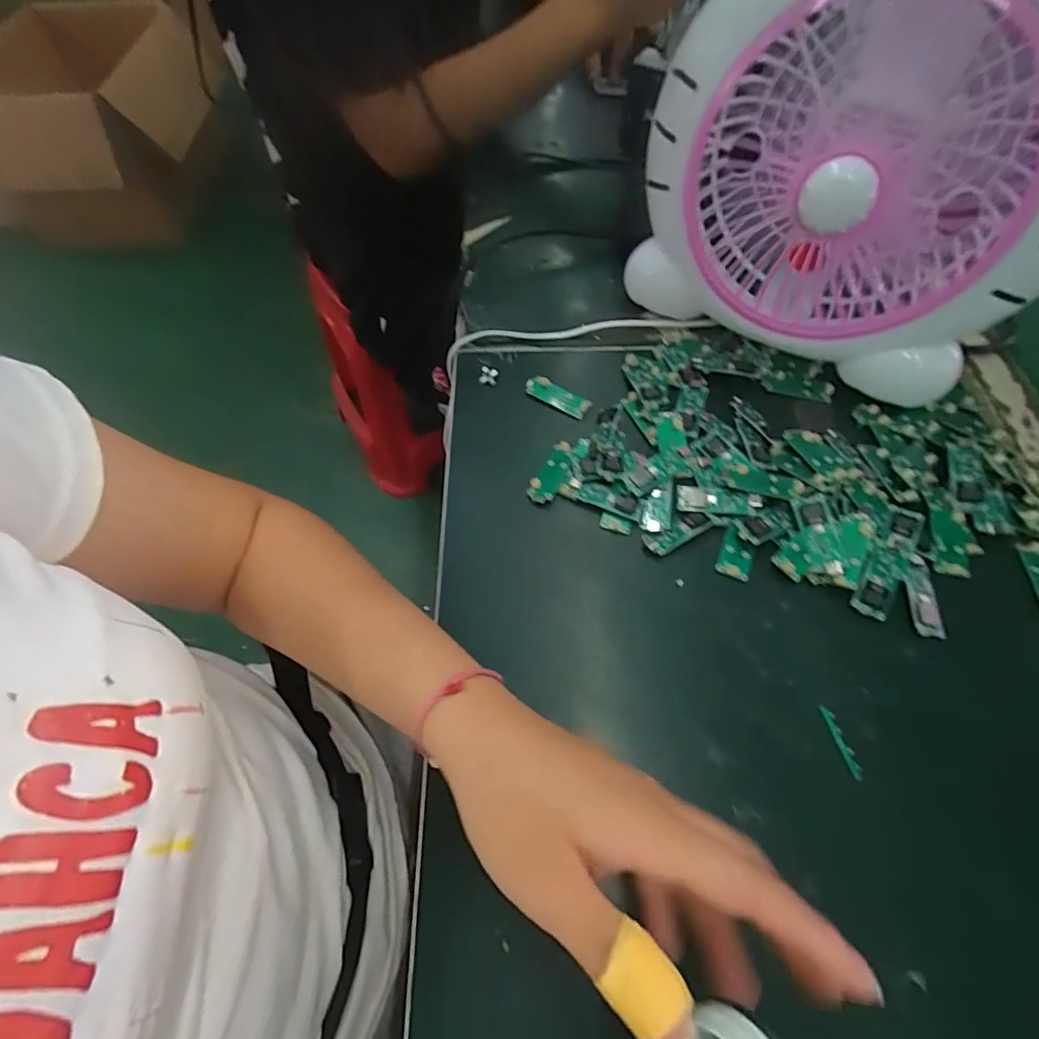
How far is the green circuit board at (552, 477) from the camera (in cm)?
36.8
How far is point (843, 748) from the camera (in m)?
0.279
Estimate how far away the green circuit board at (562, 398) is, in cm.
40.7
